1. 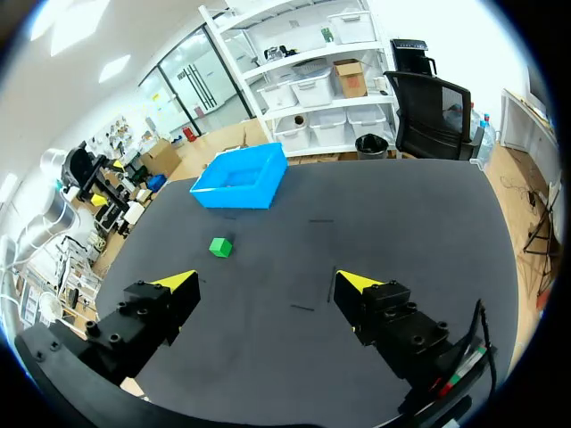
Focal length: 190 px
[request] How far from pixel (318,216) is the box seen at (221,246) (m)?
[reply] 0.196
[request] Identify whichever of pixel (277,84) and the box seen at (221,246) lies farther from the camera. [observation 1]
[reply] pixel (277,84)
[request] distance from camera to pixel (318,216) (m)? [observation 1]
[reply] 0.350
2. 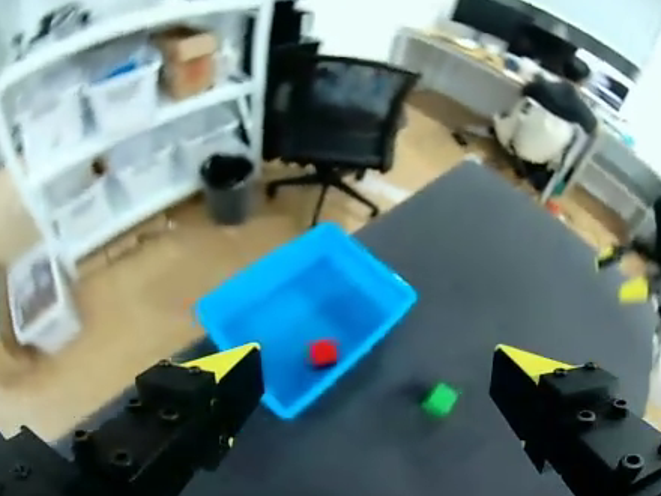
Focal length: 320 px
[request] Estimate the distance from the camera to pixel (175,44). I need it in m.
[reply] 0.887
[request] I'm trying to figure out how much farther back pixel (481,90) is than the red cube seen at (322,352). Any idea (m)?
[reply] 2.243
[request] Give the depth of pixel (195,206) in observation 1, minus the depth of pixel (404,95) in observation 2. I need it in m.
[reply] -0.478
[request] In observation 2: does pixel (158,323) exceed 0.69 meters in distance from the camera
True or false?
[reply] true
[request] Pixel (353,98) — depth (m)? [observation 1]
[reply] 1.090
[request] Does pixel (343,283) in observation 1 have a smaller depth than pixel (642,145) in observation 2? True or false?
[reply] true
